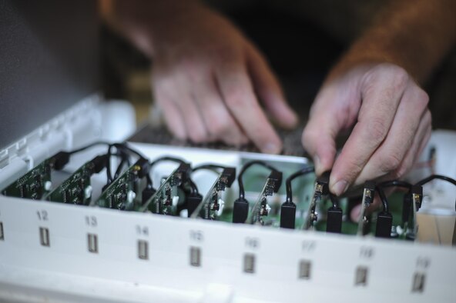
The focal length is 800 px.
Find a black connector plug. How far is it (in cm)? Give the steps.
Position in the image: (334, 220)
Endpoints: (333, 231), (334, 207)
Apparent span = sqrt((334 - 333)^2 + (231 - 207)^2) = 24 px
Physical span: about 1.6 cm
Depth = focal length * physical span / apparent span = 800 * 1.6 / 24 = 53.3 cm
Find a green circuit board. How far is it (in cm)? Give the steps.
Position in the image: (75, 188)
Endpoints: (55, 201), (94, 166)
Apparent span = sqrt((94 - 55)^2 + (201 - 166)^2) = 52 px
Physical span: about 3.5 cm
Depth = focal length * physical span / apparent span = 800 * 3.5 / 52 = 53.8 cm
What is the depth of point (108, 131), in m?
0.728
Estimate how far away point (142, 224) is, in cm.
46.4
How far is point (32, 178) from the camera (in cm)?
53.2
